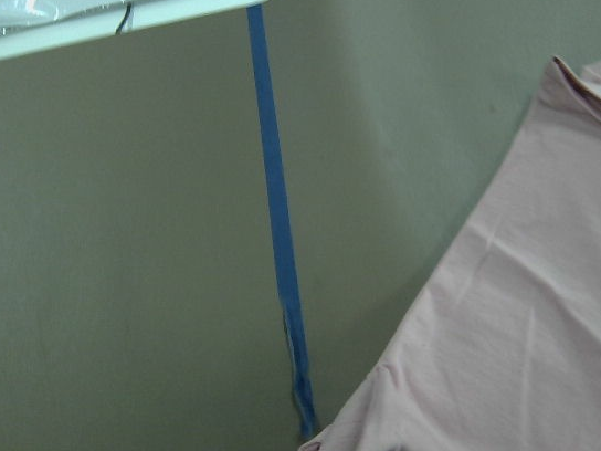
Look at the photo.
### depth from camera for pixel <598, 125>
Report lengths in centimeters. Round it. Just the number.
26

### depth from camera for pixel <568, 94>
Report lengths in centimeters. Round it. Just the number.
27

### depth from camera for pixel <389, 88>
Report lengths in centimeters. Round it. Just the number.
29

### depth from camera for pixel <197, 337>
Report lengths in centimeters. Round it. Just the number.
24

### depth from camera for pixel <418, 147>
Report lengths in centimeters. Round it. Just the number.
27

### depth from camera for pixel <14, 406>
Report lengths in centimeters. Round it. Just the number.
24

